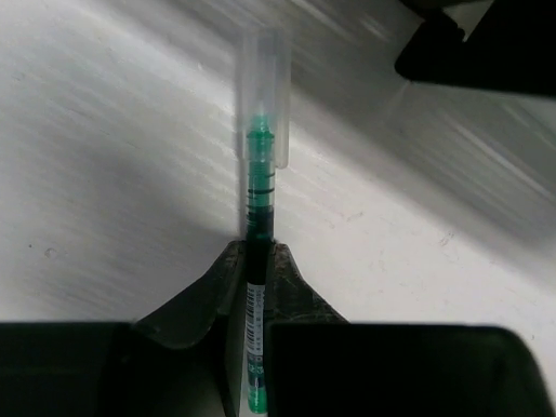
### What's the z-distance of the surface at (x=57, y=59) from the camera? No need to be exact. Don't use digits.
twelve centimetres

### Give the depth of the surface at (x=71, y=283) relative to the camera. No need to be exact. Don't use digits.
fourteen centimetres

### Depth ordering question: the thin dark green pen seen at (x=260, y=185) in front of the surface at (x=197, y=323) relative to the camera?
no

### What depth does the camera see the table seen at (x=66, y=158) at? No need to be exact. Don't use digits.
thirteen centimetres

